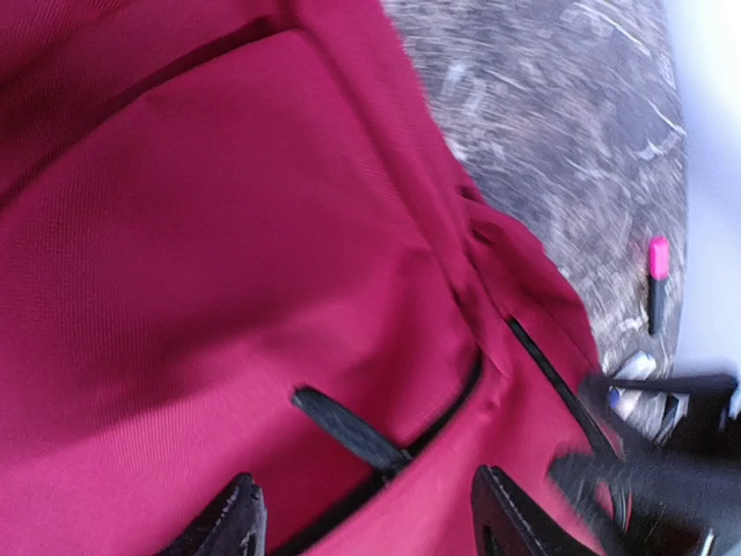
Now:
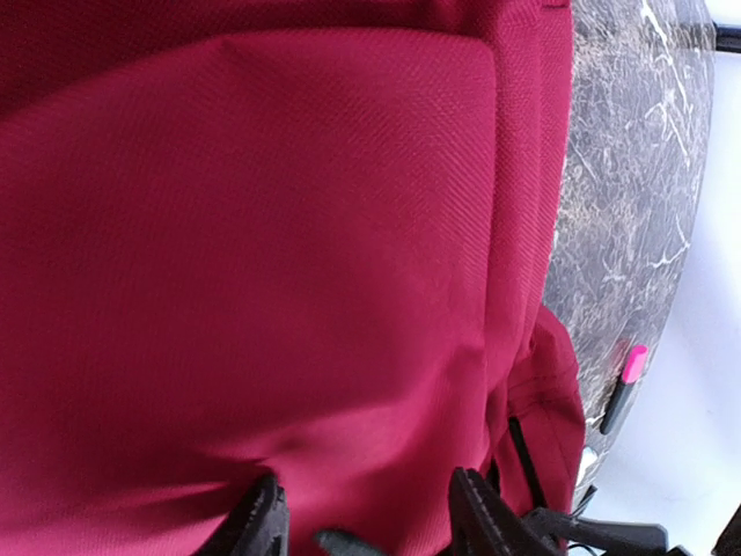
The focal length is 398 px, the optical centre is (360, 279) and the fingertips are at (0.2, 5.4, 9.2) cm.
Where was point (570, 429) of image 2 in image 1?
[571, 313]
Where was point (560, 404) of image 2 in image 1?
[552, 294]
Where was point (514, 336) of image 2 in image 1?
[449, 231]
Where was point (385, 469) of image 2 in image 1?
[368, 358]
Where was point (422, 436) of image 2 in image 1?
[392, 326]
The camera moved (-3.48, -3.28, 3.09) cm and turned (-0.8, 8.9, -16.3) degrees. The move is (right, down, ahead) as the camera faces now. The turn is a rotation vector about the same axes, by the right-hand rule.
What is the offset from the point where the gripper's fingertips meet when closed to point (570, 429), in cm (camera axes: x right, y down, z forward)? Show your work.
Same point in image 1: (571, 313)
Lens distortion: too large to triangulate
Depth by eye ≈ 16.4 cm
Right of the camera ≈ 10.1 cm
Down from the camera ≈ 7.2 cm
From the fingertips = (right, down, depth) - fingertips = (10.1, 7.2, 16.4) - (0.2, 5.4, 9.2) = (9.9, 1.8, 7.2) cm
Would closing now pinch that exact spot? no
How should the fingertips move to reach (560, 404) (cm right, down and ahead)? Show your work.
Same point in image 1: (552, 294)
Lens distortion: too large to triangulate
Depth by eye ≈ 16.5 cm
Right of the camera ≈ 9.5 cm
Down from the camera ≈ 5.9 cm
From the fingertips = (right, down, depth) - fingertips = (9.5, 5.9, 16.5) - (0.2, 5.4, 9.2) = (9.3, 0.5, 7.3) cm
Would closing now pinch that exact spot? no
